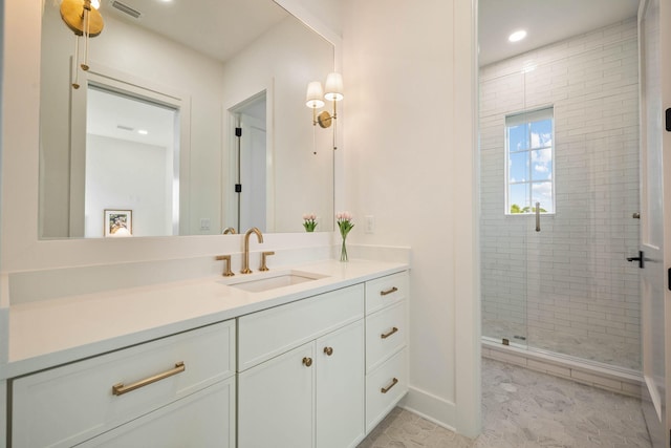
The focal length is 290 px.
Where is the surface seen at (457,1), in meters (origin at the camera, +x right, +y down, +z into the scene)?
(0.68, -1.24, 1.60)

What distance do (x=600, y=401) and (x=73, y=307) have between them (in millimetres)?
2849

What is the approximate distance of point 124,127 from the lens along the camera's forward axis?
45.4 inches

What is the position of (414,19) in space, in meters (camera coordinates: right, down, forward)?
(0.49, -1.27, 1.79)

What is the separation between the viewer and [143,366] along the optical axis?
697 millimetres

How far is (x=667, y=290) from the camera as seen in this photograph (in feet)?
3.75

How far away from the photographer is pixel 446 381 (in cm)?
163

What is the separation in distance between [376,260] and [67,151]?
63.0 inches

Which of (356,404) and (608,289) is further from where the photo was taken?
(608,289)

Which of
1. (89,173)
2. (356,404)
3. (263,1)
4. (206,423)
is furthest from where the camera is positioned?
(263,1)

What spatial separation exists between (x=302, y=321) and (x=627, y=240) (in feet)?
8.93

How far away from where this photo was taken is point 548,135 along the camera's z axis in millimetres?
2621

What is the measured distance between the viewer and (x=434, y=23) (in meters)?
1.70

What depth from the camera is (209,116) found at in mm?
1426

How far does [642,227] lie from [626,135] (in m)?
1.07

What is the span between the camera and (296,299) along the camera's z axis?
3.47ft

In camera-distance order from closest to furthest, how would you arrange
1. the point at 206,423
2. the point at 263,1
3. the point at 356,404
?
the point at 206,423 → the point at 356,404 → the point at 263,1

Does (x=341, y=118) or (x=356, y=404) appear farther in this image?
(x=341, y=118)

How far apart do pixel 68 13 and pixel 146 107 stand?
14.0 inches

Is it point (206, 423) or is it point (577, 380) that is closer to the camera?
point (206, 423)

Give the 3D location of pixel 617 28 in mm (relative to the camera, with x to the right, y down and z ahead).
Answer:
(2277, -1578, 2320)

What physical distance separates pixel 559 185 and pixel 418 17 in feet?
6.35

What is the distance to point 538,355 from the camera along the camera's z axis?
2289 millimetres
